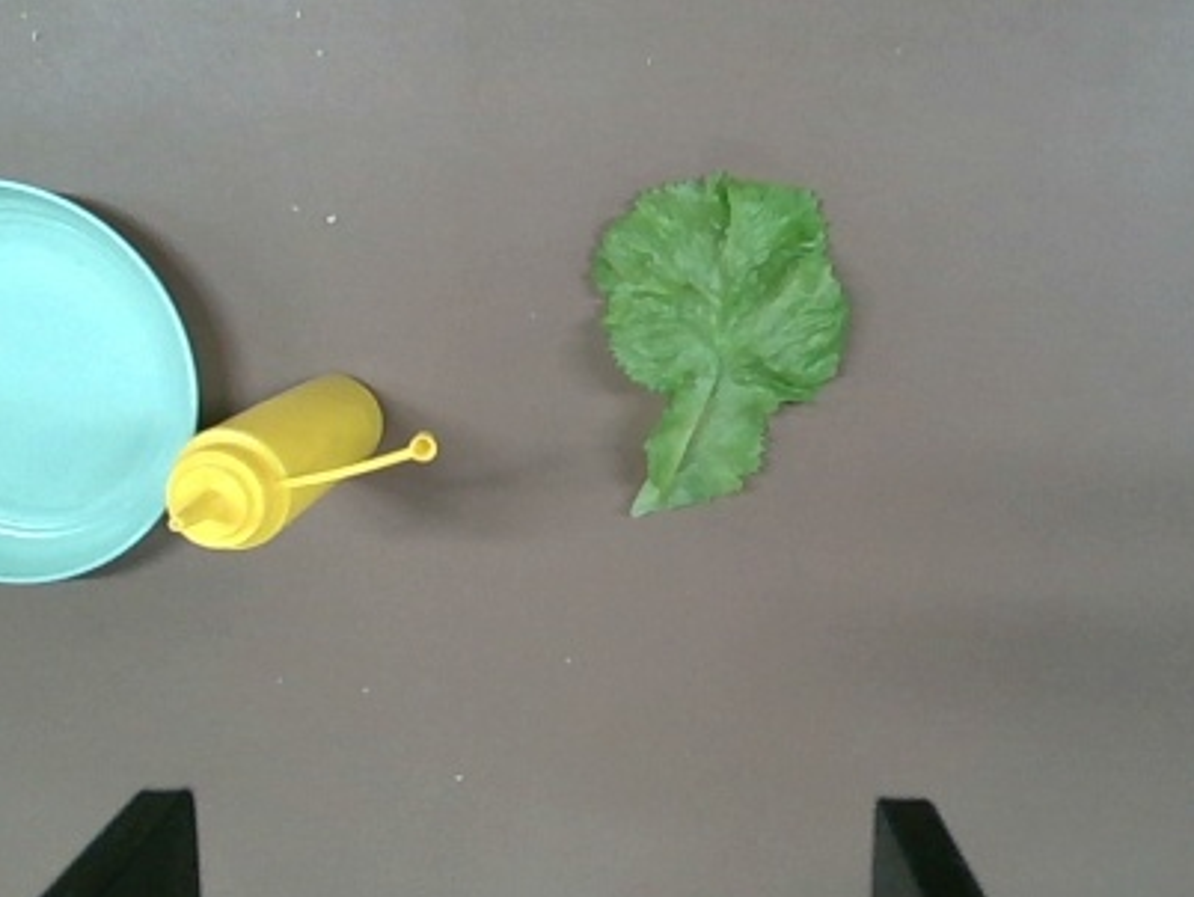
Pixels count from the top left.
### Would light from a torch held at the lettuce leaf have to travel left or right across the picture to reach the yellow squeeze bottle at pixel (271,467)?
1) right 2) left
2) left

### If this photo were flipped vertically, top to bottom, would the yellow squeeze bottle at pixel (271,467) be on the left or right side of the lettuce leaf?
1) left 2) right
1) left

